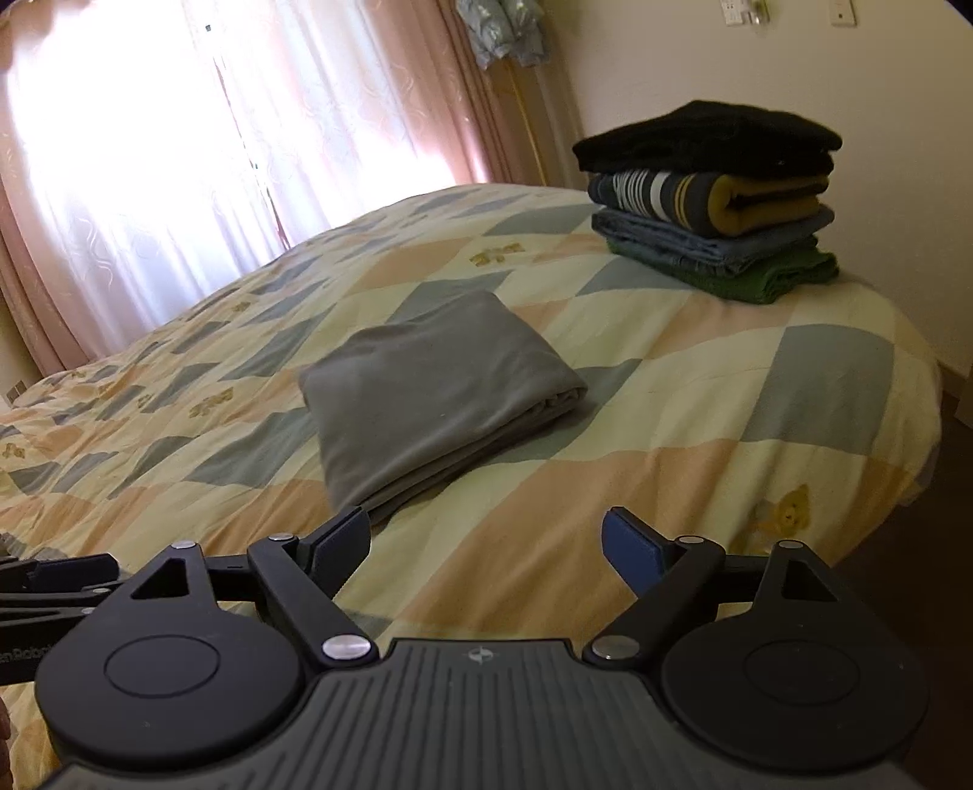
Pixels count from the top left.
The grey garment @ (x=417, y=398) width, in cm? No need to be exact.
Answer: I'd put it at 20 centimetres.
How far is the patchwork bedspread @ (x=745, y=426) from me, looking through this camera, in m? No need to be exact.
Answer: 0.27 metres, roughly.
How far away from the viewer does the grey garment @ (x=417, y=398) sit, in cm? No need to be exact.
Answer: Around 36 centimetres.
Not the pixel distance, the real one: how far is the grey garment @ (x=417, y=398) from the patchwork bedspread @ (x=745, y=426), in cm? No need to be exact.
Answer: That's roughly 25 centimetres.
